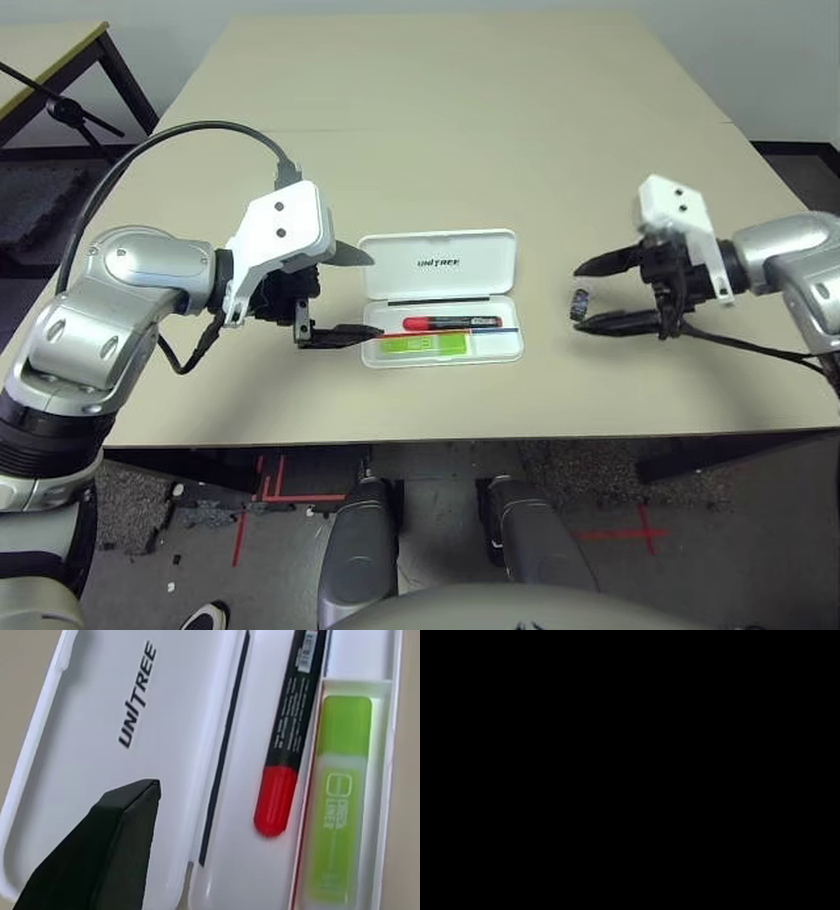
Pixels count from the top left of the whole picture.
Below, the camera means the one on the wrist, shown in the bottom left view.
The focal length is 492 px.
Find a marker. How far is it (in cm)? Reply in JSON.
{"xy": [289, 722], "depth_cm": 24.9}
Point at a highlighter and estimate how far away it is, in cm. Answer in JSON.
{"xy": [340, 804], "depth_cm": 23.3}
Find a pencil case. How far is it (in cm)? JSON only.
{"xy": [90, 735], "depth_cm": 20.5}
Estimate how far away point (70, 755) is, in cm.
19.7
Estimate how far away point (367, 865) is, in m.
0.230
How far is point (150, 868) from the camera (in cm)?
22.5
